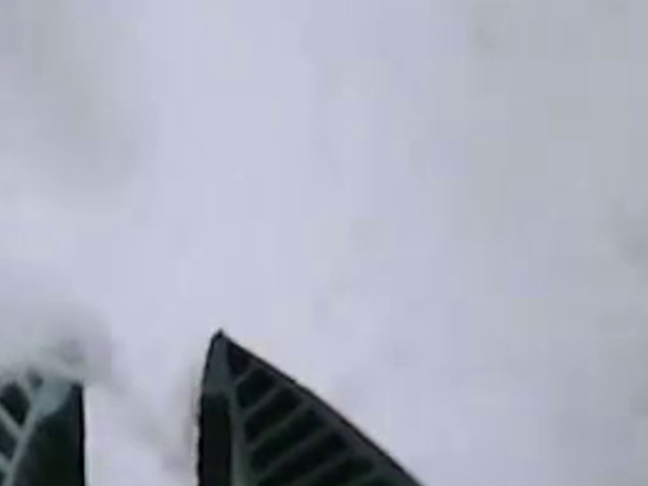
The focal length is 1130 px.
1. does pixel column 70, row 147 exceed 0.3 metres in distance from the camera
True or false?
false
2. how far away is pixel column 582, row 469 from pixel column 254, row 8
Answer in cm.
around 9.3 centimetres
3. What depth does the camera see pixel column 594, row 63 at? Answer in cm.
around 16.9 centimetres
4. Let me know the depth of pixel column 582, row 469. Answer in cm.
around 19.6 centimetres
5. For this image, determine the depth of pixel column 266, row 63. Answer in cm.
around 16.0 centimetres
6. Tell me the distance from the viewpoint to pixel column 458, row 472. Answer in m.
around 0.193 metres
